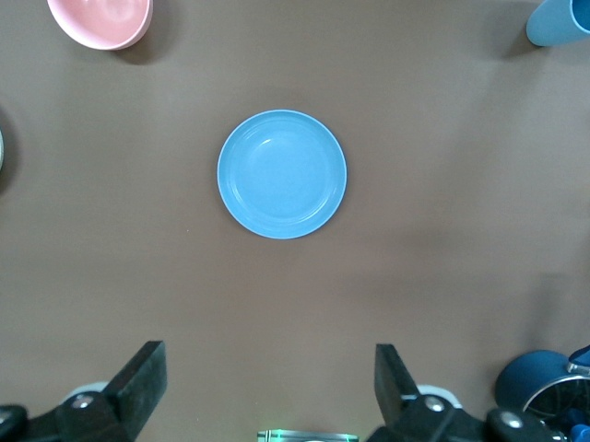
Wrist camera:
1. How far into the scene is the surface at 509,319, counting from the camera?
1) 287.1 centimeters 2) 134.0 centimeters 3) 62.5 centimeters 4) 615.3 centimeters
3
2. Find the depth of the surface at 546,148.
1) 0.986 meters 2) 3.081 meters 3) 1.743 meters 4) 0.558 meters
4
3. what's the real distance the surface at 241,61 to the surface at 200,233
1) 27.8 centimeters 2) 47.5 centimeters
1
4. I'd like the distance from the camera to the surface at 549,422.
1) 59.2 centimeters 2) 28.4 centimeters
1
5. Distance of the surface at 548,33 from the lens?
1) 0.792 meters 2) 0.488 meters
2
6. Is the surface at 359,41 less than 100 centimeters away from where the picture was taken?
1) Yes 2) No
1
